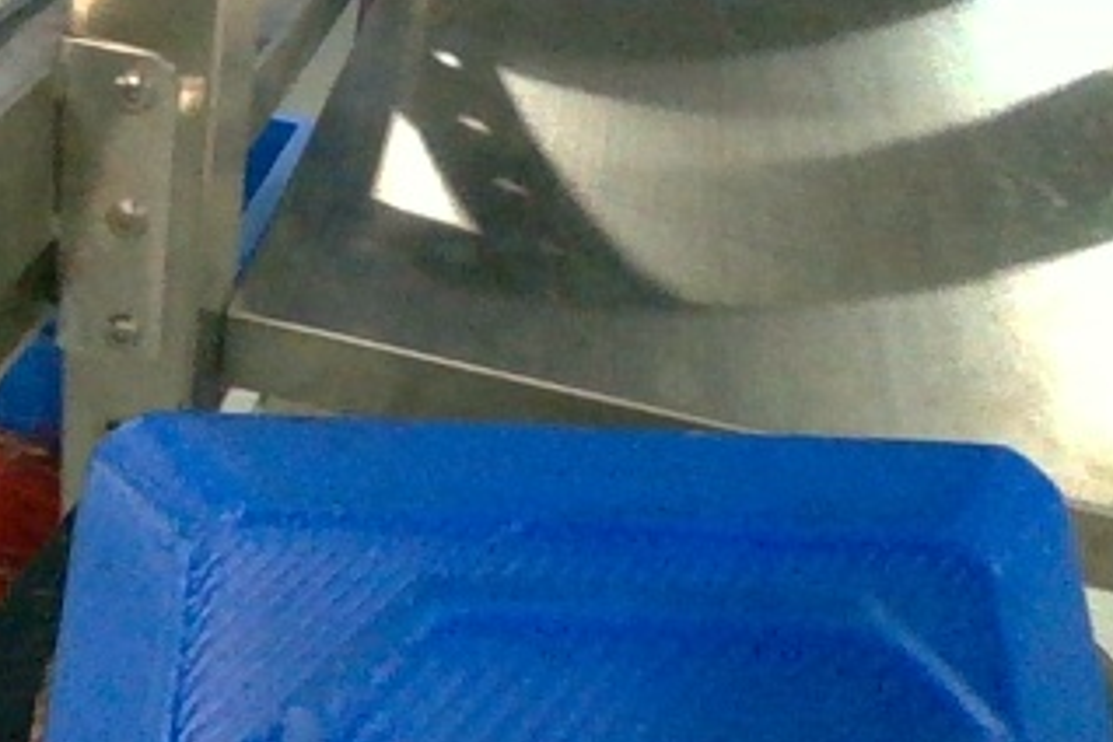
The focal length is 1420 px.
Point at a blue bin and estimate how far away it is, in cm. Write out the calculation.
Pixel: (432, 701)
Edges: (50, 705), (1104, 705)
Apparent size = 1104 - 50 = 1054 px
Real size ≈ 4.7 cm
Depth = focal length * real size / apparent size = 1420 * 4.7 / 1054 = 6.3 cm
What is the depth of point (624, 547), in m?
0.06
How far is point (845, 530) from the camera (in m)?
0.07
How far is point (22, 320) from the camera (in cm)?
48.1
